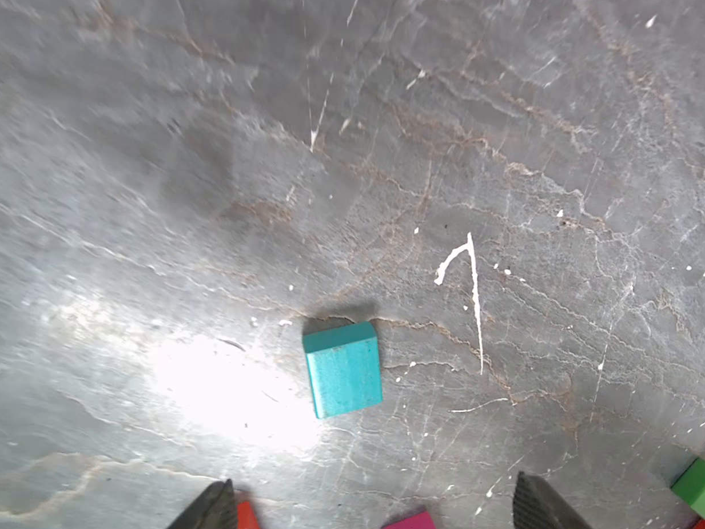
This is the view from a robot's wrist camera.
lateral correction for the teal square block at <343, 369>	Left.
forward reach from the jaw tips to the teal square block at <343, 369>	6 cm.
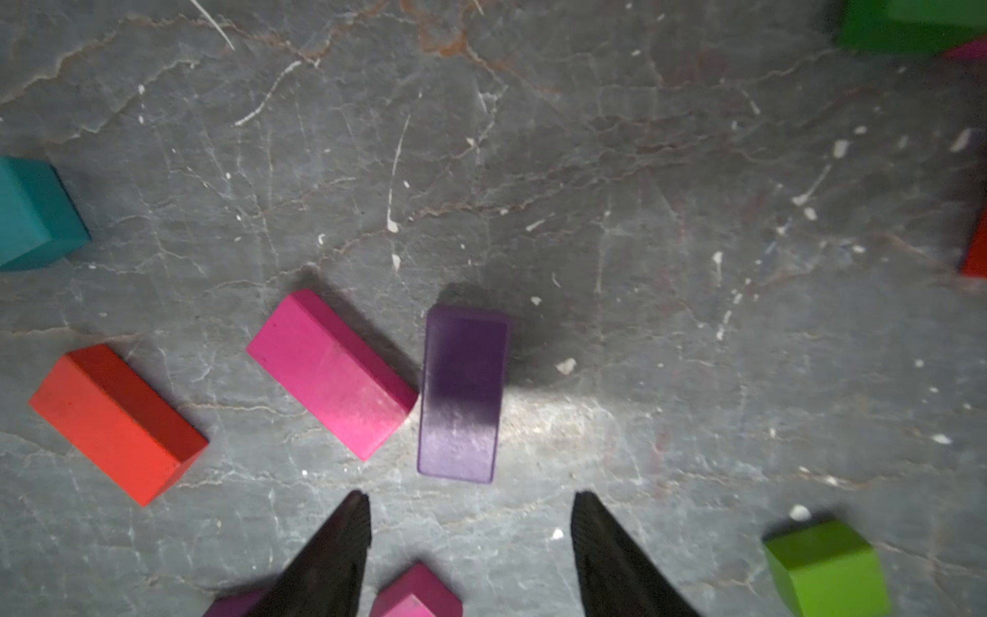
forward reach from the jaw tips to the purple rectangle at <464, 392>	4 cm.
